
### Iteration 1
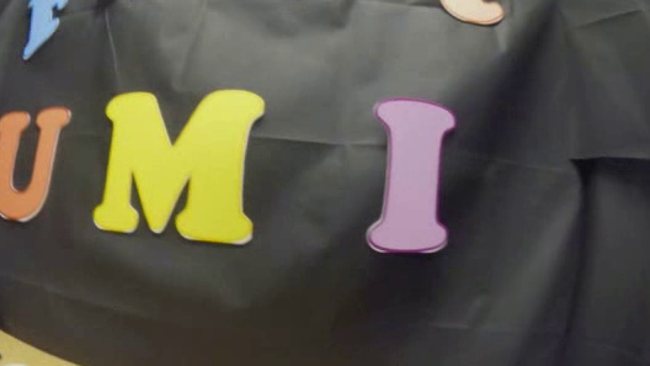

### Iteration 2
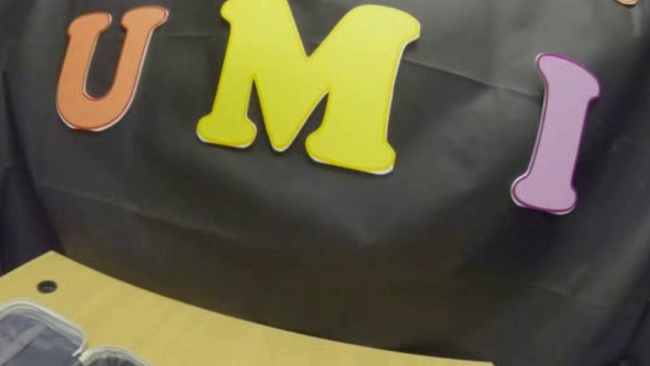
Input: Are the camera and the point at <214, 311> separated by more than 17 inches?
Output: yep
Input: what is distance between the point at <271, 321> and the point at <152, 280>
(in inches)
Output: roughly 10.8 inches
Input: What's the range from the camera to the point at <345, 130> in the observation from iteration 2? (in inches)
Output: roughly 27.3 inches
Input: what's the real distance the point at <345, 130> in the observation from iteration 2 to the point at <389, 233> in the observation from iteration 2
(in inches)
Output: roughly 8.4 inches
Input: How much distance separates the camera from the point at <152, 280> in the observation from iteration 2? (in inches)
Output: roughly 30.6 inches
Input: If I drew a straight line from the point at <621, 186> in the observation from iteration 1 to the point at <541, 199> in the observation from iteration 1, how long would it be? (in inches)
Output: roughly 8.4 inches
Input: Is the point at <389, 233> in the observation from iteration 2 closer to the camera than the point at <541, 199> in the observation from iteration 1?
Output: yep
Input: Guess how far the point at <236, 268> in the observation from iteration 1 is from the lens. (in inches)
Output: roughly 28.3 inches
